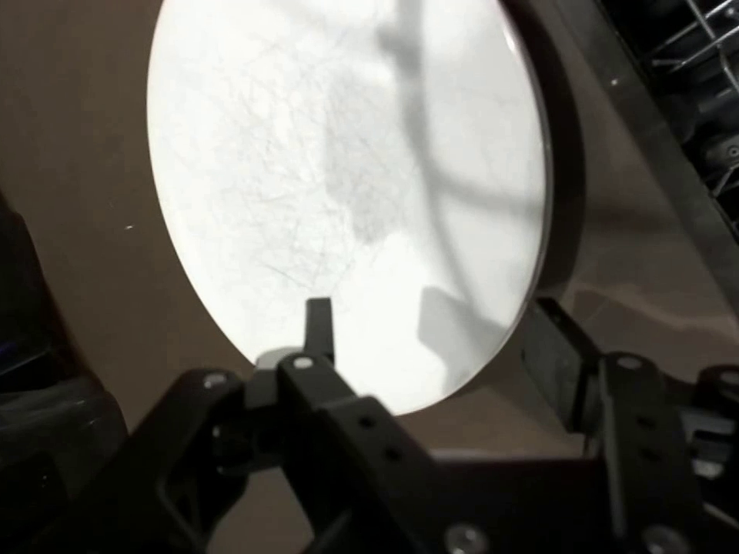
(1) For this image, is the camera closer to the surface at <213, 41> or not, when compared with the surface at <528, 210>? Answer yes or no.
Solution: no
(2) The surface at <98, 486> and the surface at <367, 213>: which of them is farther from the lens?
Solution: the surface at <367, 213>
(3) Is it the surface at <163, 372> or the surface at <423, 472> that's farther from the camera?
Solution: the surface at <163, 372>
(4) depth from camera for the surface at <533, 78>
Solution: 16.4 cm
